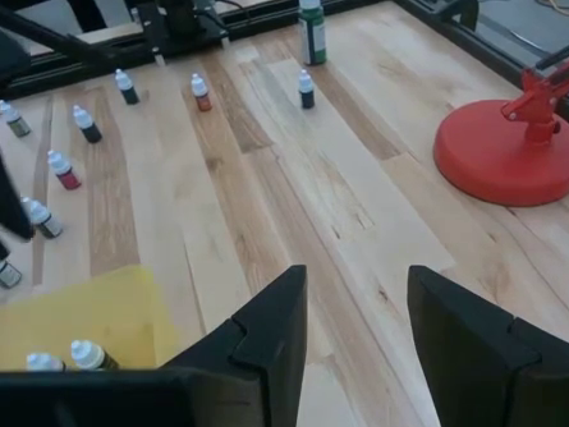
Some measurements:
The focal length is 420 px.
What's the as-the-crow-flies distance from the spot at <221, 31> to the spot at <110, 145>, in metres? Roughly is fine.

0.27 m

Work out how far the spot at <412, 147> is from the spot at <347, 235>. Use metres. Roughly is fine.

0.15 m

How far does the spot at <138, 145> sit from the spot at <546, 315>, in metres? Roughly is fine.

0.48 m

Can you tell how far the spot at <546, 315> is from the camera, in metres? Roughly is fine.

0.31 m

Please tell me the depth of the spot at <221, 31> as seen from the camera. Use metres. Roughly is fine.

0.67 m

